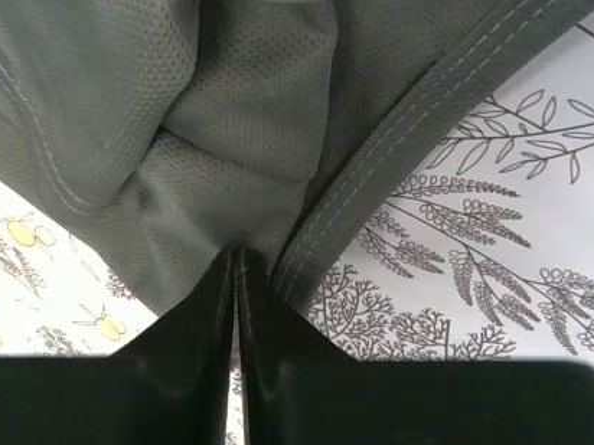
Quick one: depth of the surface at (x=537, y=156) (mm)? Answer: roughly 123 mm
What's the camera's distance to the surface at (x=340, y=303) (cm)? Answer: roughly 16 cm
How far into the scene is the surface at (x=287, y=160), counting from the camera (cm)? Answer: roughly 13 cm
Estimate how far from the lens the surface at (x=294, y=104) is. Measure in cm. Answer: roughly 12 cm
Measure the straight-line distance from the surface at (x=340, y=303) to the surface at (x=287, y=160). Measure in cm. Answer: roughly 6 cm
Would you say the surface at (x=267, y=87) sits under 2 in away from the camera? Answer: no
